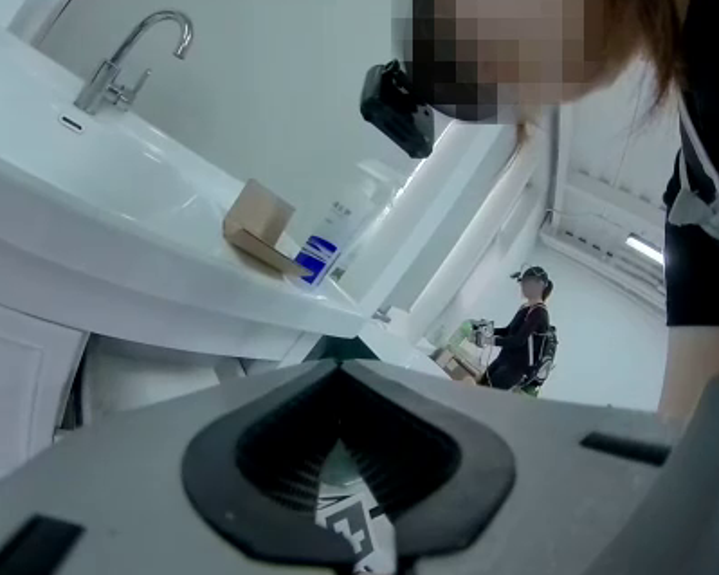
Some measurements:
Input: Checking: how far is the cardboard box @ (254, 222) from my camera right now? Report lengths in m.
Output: 0.51 meters
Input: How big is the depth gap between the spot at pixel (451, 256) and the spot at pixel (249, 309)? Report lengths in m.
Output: 2.12 meters
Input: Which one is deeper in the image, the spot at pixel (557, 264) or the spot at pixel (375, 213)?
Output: the spot at pixel (557, 264)
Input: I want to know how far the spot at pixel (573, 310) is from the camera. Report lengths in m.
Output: 3.54 meters
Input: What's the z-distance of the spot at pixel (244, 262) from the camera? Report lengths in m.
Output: 0.37 meters
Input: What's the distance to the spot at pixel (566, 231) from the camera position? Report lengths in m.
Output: 3.78 meters
